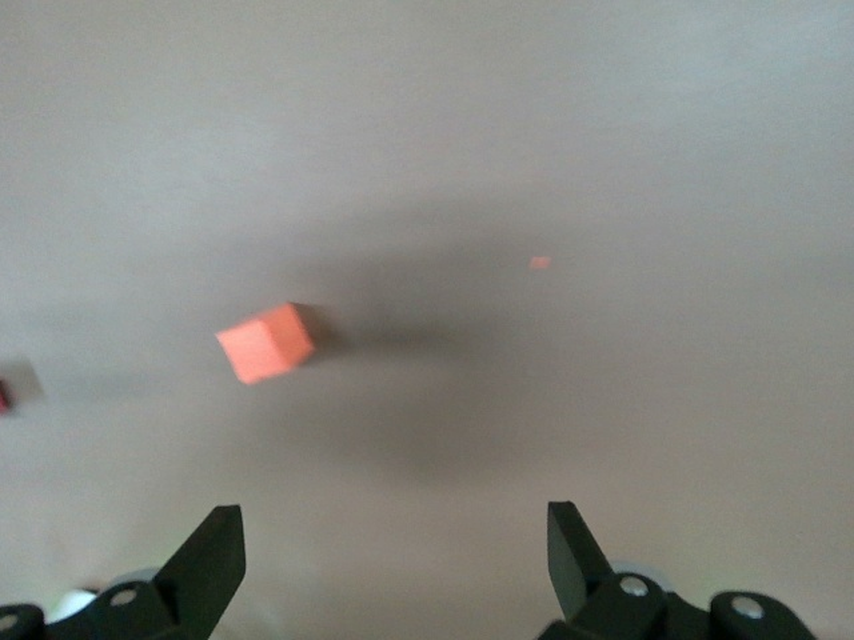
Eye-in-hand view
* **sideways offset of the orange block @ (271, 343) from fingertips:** left: 14.3 cm
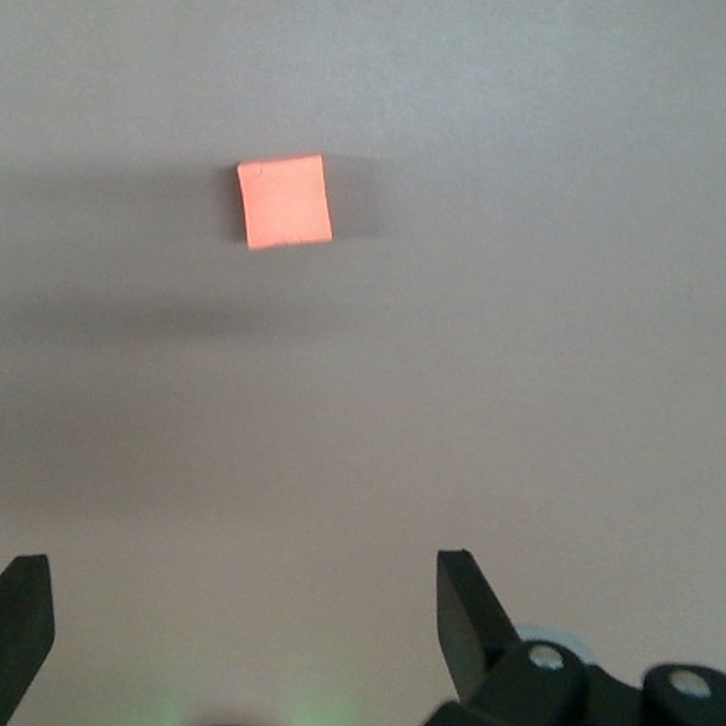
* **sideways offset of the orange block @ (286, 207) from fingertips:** right: 1.3 cm
